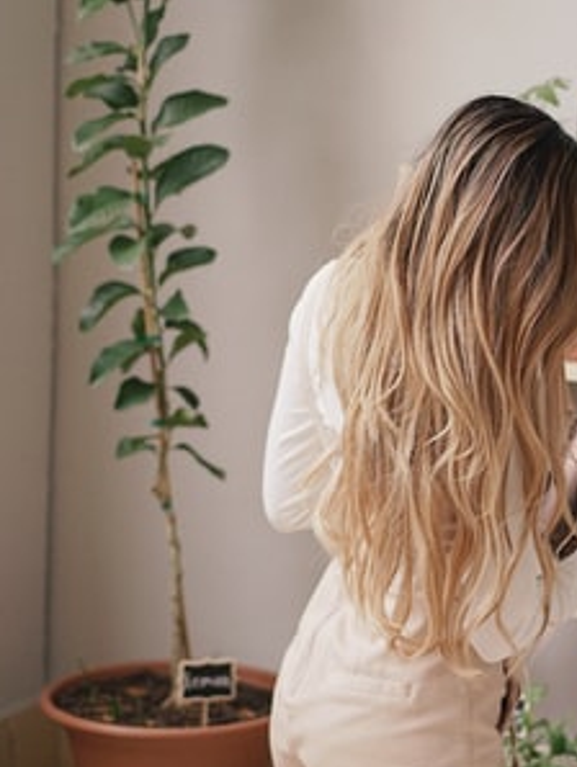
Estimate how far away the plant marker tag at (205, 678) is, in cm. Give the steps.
Opposite edges: (175, 681), (237, 681)
Real size: about 9.8 cm
Size in the image = 237 - 175 = 62 px
Focal length: about 2080 px
Depth = focal length * real size / size in the image = 2080 * 9.8 / 62 = 328.8 cm
